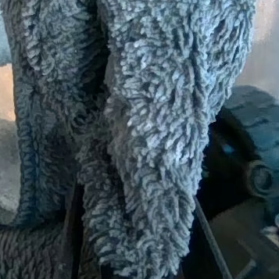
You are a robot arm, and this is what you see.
**Question:** Along the viewing direction, how far away is pixel (242,149)?
**Answer:** Its depth is about 18.4in.

**Question:** Work out how far pixel (266,148) is from pixel (278,143).
**Answer:** The distance is about 0.5in.

**Question:** Which one is more in the foreground, pixel (278,143) or pixel (238,228)?
**Answer:** Pixel (238,228), it seems.

**Question:** Camera distance of pixel (262,195)?
**Answer:** Looks like 15.5in.

**Question:** Of pixel (266,148) and pixel (243,224), is the latter farther from the camera? Reply YES or NO.
**Answer:** NO

**Question:** Where along the depth axis is pixel (245,268), counting from the camera?
**Answer:** Roughly 13.5in from the viewpoint.

